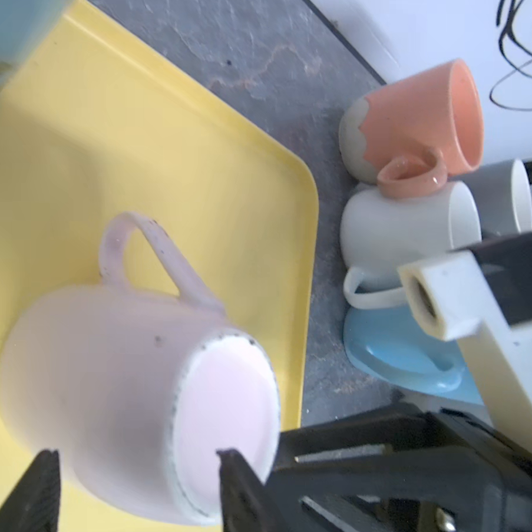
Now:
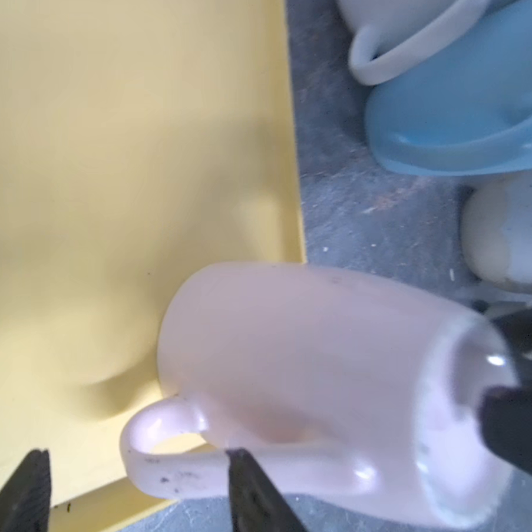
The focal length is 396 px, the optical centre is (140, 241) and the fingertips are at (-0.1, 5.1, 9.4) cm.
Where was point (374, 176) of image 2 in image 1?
[344, 366]
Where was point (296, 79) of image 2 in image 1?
[312, 287]
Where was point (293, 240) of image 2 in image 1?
[294, 406]
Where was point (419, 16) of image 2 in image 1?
[388, 277]
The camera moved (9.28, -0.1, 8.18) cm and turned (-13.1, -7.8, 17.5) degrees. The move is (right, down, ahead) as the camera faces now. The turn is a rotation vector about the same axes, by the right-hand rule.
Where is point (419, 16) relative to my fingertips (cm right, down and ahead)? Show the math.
Match in image 1: (388, 277)
Lens distortion: small, but non-square pixels can throw off triangulation
Depth ≈ 21.5 cm
Right of the camera ≈ 15.2 cm
Down from the camera ≈ -11.5 cm
Offset = (right, down, depth) - fingertips = (15.2, -11.5, 21.5) - (-0.1, 5.1, 9.4) = (15.3, -16.6, 12.1) cm
Between the fingers? no
